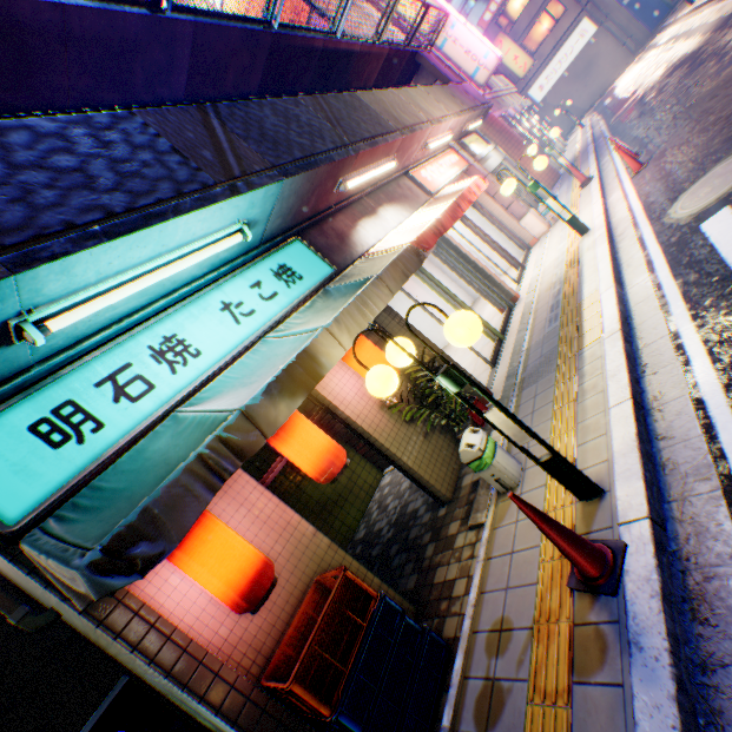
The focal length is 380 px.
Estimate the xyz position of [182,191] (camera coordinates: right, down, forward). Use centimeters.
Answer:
(-161, -152, 330)

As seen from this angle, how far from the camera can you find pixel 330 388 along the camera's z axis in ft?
17.2

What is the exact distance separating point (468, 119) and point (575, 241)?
233 inches

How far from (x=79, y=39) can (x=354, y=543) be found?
8475 millimetres

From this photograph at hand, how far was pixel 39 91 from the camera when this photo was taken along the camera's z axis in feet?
15.0

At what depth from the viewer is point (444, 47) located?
1828cm

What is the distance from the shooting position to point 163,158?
3.41m

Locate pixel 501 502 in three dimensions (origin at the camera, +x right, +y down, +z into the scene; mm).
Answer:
(1517, 1534, 4222)

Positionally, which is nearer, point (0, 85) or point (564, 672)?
point (564, 672)

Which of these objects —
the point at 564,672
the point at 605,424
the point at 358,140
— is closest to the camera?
the point at 564,672

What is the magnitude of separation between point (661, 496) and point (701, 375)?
1309 millimetres

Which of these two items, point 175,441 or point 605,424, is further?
point 605,424

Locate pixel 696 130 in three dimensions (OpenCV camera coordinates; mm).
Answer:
(6872, -4903, 7990)

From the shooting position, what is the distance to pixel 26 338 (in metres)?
2.57

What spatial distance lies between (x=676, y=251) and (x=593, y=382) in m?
2.62

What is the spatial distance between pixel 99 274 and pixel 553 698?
4226 mm

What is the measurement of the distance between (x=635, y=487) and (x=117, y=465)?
3.95 meters

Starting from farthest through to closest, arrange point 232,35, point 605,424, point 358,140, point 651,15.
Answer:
point 651,15
point 232,35
point 358,140
point 605,424

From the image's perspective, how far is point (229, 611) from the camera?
10.8ft

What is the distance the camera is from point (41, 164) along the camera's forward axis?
2718 millimetres

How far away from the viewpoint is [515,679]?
265 centimetres

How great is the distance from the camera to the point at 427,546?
493 cm

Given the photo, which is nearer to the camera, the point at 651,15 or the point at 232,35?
the point at 232,35
